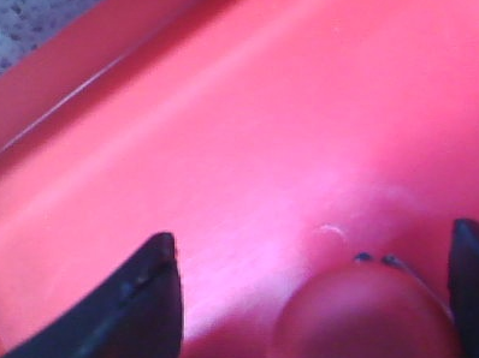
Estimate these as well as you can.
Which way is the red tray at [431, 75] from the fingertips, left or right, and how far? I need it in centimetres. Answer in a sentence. Compared with the fingertips, the red tray at [431, 75] sits off to the side by 3.8 cm to the right.
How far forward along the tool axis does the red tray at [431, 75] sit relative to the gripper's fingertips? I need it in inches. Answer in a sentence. Along the tool axis, the red tray at [431, 75] sits beyond the tool tip by 3.7 in.
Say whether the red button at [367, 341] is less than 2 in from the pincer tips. yes
